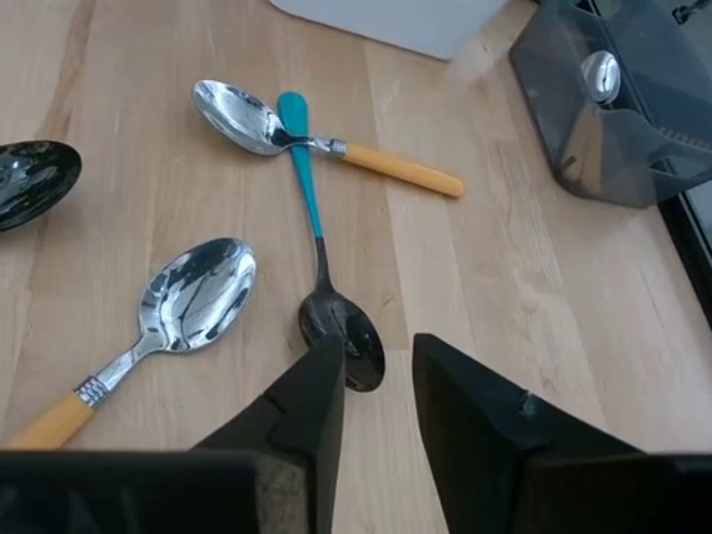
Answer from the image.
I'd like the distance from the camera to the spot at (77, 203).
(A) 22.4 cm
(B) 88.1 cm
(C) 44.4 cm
A
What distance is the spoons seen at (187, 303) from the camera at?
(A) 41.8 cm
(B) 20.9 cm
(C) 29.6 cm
B
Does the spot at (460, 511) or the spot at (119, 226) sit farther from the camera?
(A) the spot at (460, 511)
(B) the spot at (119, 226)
B
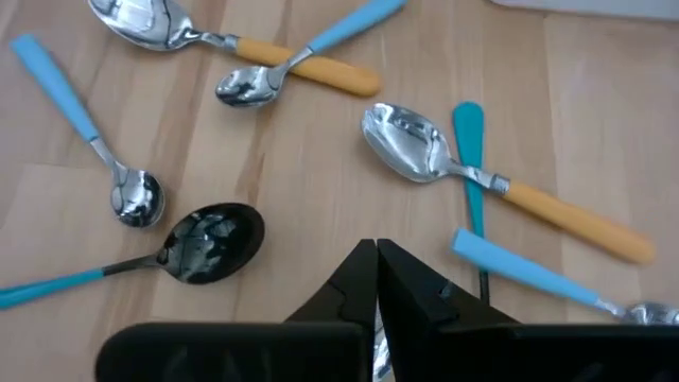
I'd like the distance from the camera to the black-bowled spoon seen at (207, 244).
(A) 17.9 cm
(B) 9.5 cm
A
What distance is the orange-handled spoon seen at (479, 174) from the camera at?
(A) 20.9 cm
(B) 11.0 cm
A
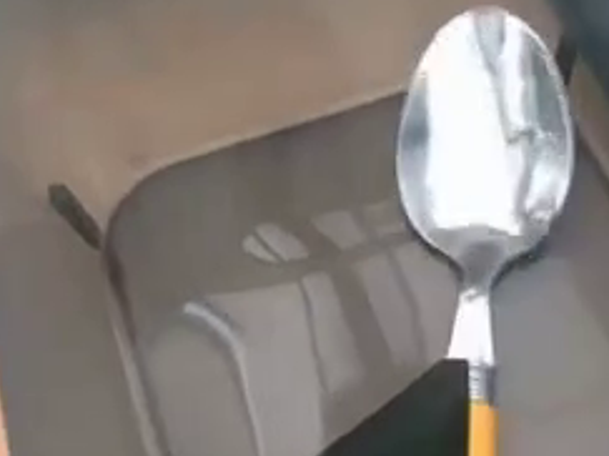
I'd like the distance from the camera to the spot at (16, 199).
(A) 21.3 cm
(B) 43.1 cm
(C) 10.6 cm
A
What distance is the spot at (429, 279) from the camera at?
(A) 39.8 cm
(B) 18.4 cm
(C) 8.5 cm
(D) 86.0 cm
B
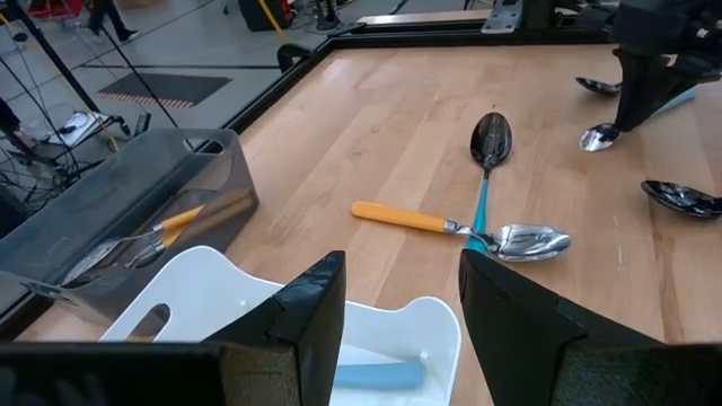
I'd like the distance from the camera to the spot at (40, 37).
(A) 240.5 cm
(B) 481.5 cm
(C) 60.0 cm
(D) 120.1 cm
A
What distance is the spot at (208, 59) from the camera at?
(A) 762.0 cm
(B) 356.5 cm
B
